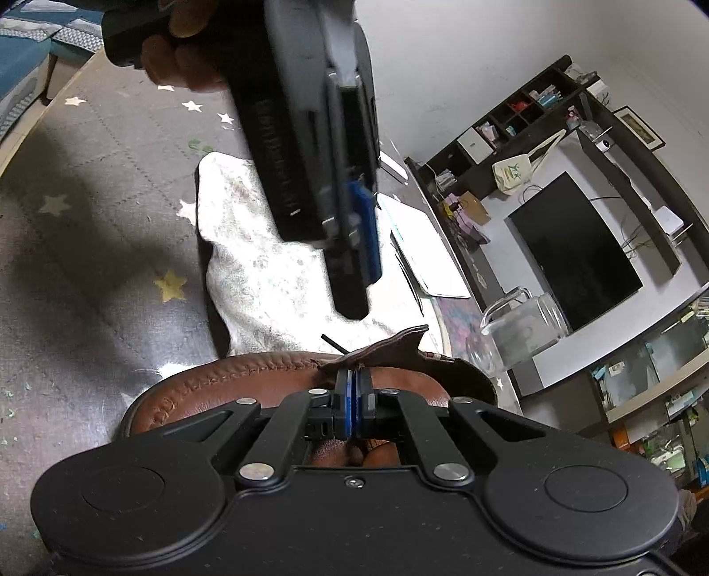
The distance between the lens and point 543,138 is 7 feet.
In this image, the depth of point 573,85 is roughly 6 feet.
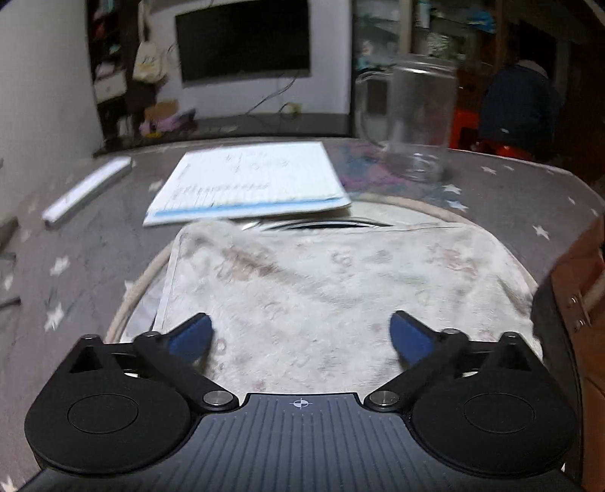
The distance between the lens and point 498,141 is 4 feet.
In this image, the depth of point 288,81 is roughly 6 feet.
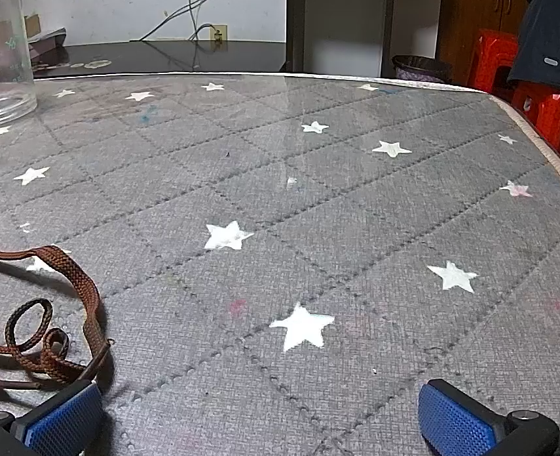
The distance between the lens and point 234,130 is 1 foot.
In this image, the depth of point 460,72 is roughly 7 feet.
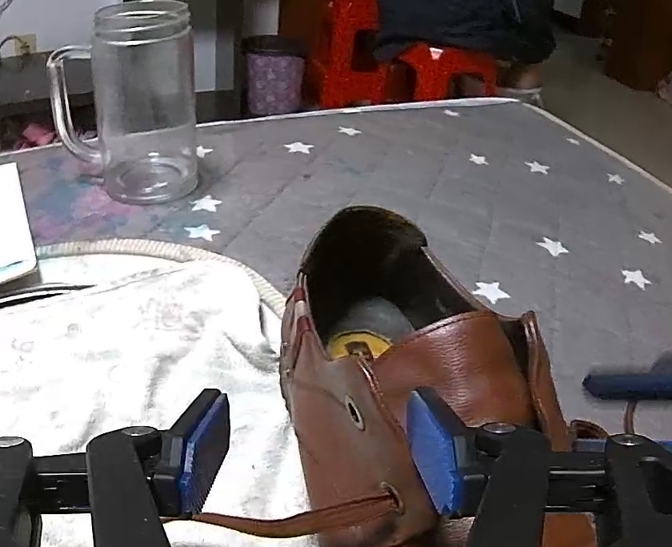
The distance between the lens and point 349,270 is 1 foot.
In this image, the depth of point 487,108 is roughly 2 feet.
